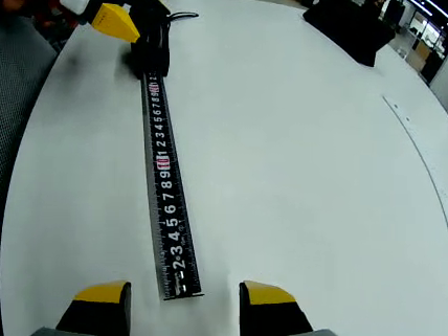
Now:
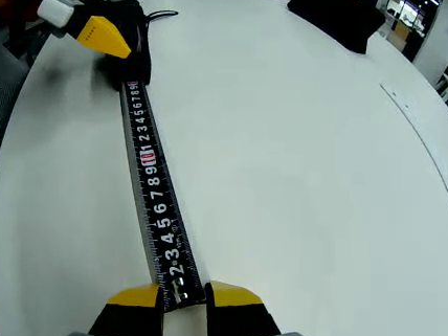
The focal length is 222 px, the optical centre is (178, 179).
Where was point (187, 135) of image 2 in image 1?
[198, 125]
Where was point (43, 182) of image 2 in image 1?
[67, 154]
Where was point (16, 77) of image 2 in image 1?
[45, 61]
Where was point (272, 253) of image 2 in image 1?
[261, 231]
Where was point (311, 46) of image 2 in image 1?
[322, 56]
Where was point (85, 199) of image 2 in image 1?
[104, 170]
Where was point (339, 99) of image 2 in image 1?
[341, 107]
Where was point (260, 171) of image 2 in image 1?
[257, 160]
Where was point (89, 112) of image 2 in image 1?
[113, 98]
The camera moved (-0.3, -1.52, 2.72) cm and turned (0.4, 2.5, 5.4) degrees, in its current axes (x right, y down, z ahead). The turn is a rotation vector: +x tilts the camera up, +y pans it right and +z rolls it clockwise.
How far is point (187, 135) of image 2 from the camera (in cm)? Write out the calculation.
In image 1: (198, 125)
Lens distortion: small
Corrected for the turn = (198, 125) rotated by (-0.4, -2.5, -5.4) degrees = (183, 126)
Shift in y = 126 - 135 = -9 px, too small to triangulate
Depth by eye ≈ 18.3 cm
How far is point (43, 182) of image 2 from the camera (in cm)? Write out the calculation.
In image 1: (67, 154)
Lens distortion: too large to triangulate
Depth by eye ≈ 16.3 cm
